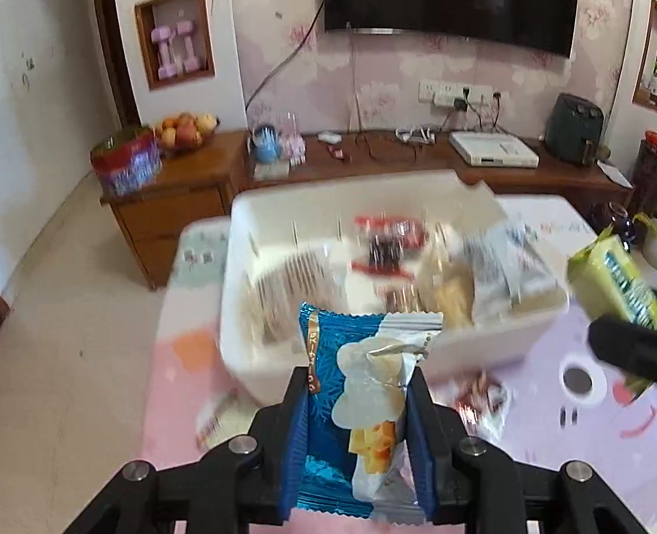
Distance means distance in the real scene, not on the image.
d(the spot at pixel (x=529, y=299), the spot at pixel (x=400, y=137)): 49.1 inches
the spot at pixel (x=400, y=137) distance from lens: 55.6 inches
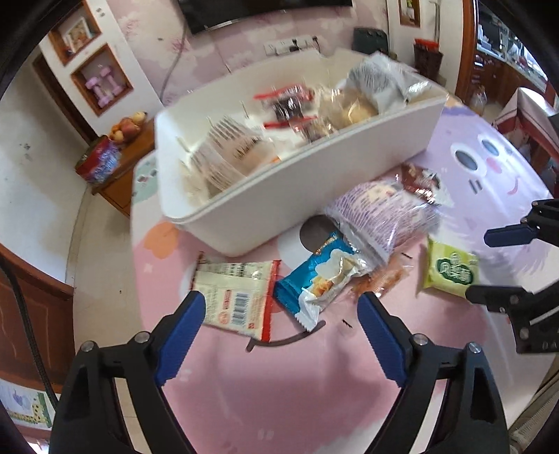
d(the spot at pixel (x=282, y=136), the spot at pixel (x=143, y=223)): 9.1 inches
the spot at pixel (x=224, y=164) distance from lens: 7.5 inches
